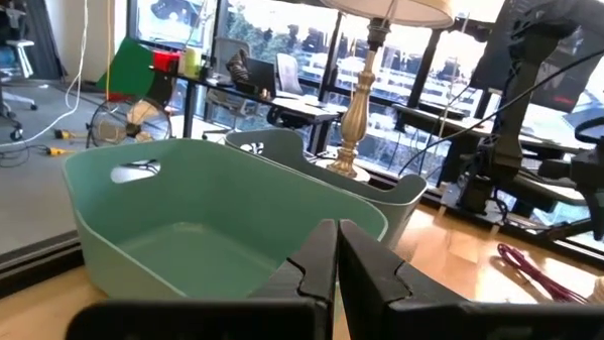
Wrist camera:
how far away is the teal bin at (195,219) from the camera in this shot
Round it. around 45 centimeters
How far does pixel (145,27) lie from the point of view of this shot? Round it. around 415 centimeters
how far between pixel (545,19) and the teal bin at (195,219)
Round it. around 68 centimeters
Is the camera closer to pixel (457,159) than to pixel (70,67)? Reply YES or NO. YES
